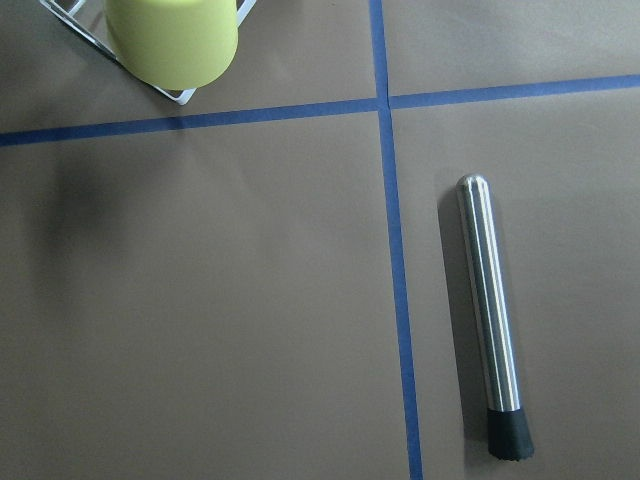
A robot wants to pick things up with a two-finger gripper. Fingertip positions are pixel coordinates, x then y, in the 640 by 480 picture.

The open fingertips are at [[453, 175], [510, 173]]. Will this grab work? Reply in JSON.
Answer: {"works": false, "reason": "slips"}

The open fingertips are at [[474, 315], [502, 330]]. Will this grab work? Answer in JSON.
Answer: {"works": false, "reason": "too_narrow"}

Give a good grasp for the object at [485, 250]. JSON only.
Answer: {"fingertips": [[458, 317], [517, 309]]}

